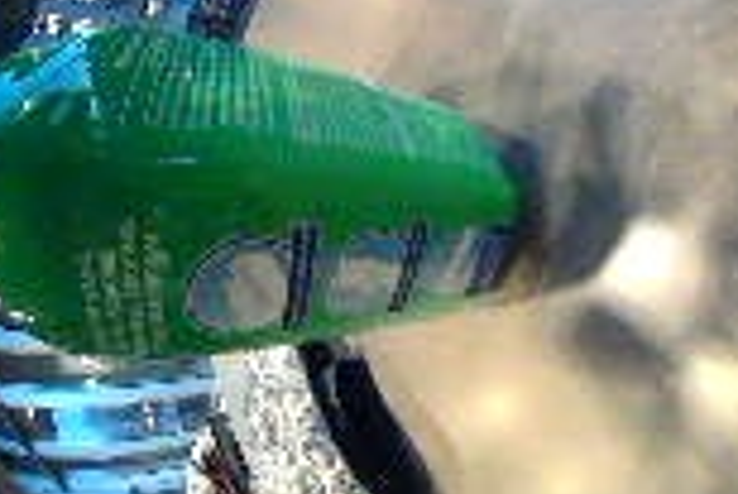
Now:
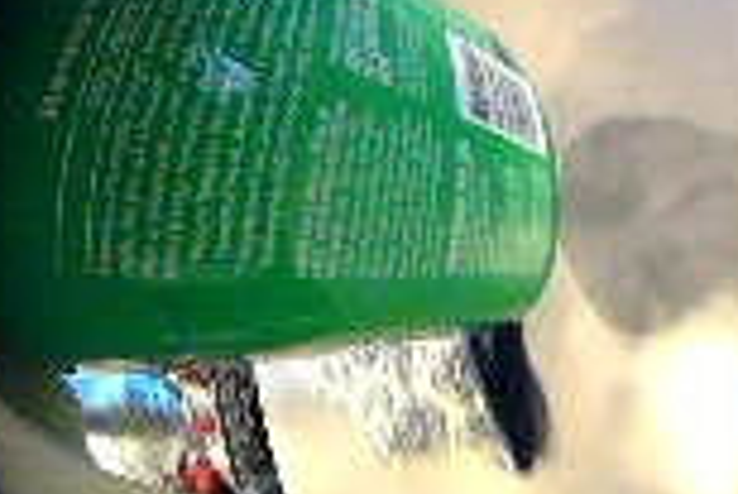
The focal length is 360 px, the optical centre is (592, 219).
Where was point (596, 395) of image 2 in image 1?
[446, 427]
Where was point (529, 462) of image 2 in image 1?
out of view
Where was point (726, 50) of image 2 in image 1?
[447, 13]
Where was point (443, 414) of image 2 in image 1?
[320, 485]
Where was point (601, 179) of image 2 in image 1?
hidden
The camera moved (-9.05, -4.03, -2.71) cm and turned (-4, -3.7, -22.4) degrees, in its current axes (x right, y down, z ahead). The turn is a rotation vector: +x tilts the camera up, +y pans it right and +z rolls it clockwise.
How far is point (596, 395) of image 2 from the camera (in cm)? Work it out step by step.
In image 1: (446, 427)
Lens distortion: too large to triangulate
Depth by eye: about 18.4 cm
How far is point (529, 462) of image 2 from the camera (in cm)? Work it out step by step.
In image 1: out of view, so can't triangulate
Depth by eye: about 18.4 cm
